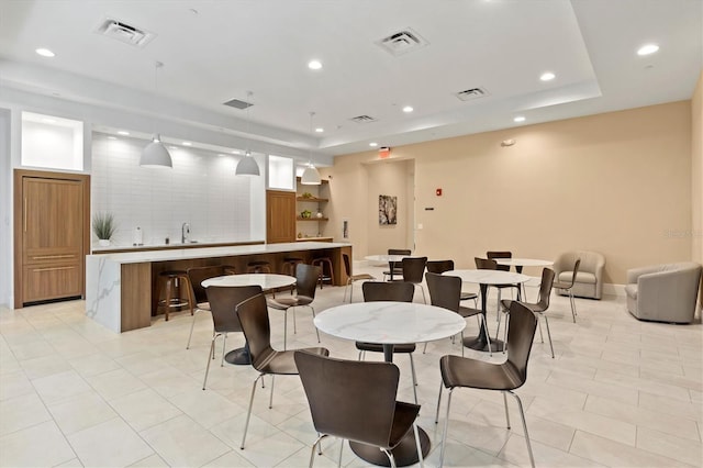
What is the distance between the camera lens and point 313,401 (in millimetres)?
1524

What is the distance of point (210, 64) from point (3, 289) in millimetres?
4739

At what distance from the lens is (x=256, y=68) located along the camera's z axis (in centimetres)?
508

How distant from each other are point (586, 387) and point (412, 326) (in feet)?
6.36

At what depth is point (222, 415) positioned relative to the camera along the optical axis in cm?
255

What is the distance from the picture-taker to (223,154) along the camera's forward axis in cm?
856

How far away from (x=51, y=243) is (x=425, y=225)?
281 inches

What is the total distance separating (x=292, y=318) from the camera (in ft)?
17.1

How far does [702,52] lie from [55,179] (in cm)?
875

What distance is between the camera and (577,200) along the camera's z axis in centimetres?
680

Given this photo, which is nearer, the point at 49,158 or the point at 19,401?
the point at 19,401

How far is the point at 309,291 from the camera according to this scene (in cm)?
429

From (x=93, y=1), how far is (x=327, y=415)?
4.29 m

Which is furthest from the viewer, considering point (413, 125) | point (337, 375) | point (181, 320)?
point (413, 125)

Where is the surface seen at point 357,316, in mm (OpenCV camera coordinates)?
(37, 506, 2273)

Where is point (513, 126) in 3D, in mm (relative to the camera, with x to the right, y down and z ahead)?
(3225, -2132, 7410)

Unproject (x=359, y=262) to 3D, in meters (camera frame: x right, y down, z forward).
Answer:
(0.23, 0.78, 10.31)

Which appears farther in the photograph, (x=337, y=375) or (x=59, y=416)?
(x=59, y=416)

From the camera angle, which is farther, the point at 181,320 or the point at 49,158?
the point at 49,158

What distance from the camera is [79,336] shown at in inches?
167

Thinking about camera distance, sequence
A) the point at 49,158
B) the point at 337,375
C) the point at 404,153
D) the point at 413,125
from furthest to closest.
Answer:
the point at 404,153
the point at 413,125
the point at 49,158
the point at 337,375

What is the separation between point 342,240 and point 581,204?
6.02 m

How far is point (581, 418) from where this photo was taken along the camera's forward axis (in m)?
2.52
